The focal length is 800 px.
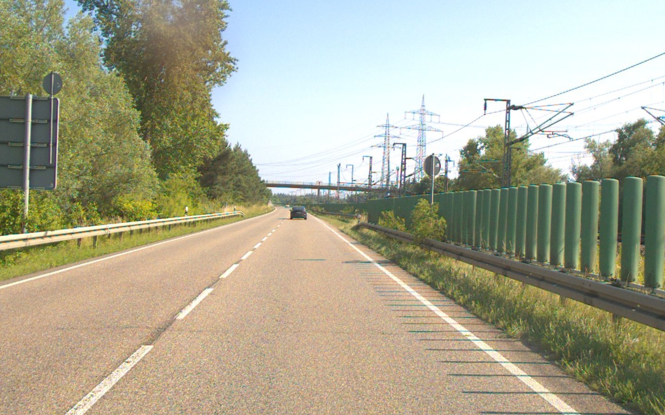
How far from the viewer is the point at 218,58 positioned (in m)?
71.5

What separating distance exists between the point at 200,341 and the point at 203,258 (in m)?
14.1

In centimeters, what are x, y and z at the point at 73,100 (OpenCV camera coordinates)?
(-1296, -511, 3971)

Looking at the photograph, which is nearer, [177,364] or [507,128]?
[177,364]

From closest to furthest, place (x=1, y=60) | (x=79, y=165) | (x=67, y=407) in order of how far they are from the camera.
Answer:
(x=67, y=407) → (x=1, y=60) → (x=79, y=165)

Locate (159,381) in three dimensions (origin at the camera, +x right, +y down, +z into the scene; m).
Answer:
(-1.50, 1.44, 6.91)

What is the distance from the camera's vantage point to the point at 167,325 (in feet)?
33.0

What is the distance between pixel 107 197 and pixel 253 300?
39085mm

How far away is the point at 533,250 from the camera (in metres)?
13.5

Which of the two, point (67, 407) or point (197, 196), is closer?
point (67, 407)

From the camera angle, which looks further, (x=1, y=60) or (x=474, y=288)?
(x=1, y=60)

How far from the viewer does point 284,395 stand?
21.2ft

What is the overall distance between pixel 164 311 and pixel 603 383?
21.5 ft

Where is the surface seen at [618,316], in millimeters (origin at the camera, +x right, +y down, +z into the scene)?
(3486, 1266, 9760)

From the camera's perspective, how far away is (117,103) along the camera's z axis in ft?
159

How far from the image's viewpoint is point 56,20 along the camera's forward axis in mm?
39880

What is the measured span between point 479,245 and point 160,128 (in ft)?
161

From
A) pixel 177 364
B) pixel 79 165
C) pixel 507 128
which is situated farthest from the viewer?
pixel 507 128

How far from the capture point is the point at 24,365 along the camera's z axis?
7.49m

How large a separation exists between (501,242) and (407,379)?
8.75m

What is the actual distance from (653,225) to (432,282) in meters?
7.75

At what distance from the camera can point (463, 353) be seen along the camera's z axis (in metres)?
8.59

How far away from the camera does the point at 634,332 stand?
29.3 feet
